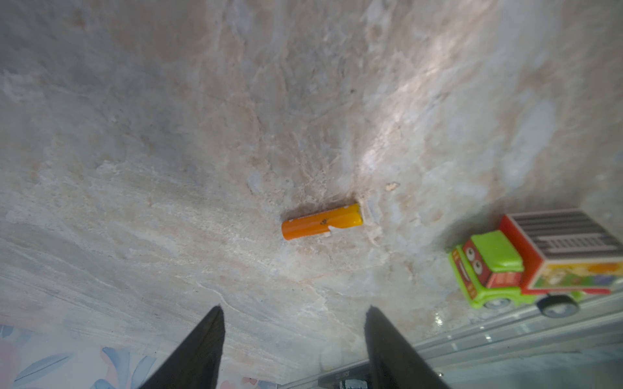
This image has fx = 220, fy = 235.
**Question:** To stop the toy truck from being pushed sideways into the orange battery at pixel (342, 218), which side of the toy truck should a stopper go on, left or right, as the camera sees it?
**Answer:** Left.

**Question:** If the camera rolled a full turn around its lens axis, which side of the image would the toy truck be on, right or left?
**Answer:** Right.

